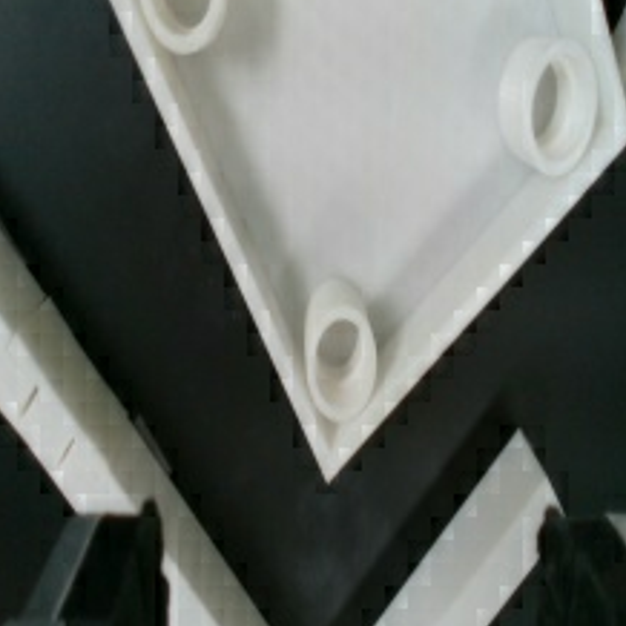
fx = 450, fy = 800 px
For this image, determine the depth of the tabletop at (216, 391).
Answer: 23.7cm.
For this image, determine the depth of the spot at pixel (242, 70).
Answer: 20.7cm.
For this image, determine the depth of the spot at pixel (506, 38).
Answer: 21.2cm.
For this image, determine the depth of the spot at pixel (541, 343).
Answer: 24.5cm.
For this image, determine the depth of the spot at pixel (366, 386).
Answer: 21.2cm.
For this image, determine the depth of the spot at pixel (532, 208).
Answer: 20.9cm.
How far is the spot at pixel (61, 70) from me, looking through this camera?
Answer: 20.4cm.
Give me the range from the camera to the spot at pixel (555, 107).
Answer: 21.2cm.
